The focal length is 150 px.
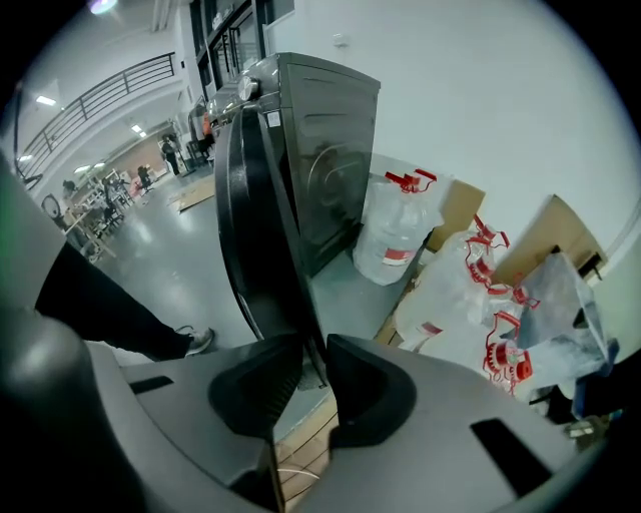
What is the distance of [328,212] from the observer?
1.835 feet

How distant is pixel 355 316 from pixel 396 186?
539mm

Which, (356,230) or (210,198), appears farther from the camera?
(210,198)

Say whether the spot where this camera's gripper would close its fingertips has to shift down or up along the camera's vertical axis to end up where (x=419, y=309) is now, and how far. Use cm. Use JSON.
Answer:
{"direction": "down", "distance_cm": 14.1}

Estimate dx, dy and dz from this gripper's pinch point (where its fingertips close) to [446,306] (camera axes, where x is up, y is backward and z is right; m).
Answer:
(-0.098, -0.279, 0.421)

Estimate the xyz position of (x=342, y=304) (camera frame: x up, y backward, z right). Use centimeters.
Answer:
(-20.6, -66.9, 11.5)

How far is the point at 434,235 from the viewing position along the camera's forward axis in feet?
2.578

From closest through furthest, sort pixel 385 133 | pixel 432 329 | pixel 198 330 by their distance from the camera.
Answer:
pixel 432 329 → pixel 198 330 → pixel 385 133

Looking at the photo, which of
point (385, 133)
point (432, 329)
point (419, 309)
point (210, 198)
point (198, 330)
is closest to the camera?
point (432, 329)

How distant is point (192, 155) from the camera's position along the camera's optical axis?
8.052ft

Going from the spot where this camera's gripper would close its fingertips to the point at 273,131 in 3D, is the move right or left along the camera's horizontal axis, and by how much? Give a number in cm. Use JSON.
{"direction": "left", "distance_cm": 8.7}

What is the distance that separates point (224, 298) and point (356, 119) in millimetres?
951

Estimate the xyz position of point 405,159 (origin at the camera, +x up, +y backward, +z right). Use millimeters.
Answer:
(574, -710, 511)

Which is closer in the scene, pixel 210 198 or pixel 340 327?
pixel 340 327

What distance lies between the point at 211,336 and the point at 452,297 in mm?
954

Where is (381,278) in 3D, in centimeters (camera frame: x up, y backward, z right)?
(-9.2, -69.0, 30.8)

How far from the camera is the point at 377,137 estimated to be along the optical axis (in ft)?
2.410

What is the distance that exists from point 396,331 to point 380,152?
101.9 centimetres

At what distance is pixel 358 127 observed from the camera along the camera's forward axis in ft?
1.359

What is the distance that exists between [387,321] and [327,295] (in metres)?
0.305

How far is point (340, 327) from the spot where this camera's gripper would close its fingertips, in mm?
562

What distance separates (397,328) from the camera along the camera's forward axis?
62.8 centimetres

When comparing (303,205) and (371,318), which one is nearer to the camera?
(303,205)

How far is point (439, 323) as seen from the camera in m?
0.404

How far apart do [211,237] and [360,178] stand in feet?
3.592

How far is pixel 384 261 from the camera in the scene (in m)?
0.612

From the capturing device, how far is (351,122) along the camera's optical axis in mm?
380
